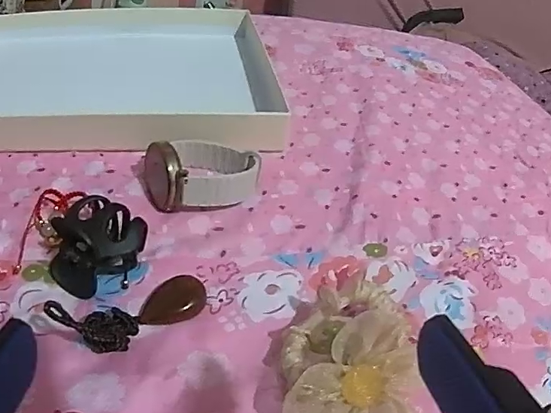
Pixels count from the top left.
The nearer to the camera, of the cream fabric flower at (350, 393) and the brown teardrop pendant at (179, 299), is the cream fabric flower.
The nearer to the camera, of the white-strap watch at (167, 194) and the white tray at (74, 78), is the white-strap watch.
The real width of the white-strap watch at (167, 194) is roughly 0.08 metres.
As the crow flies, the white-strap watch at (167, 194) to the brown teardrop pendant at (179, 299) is 0.07 metres.
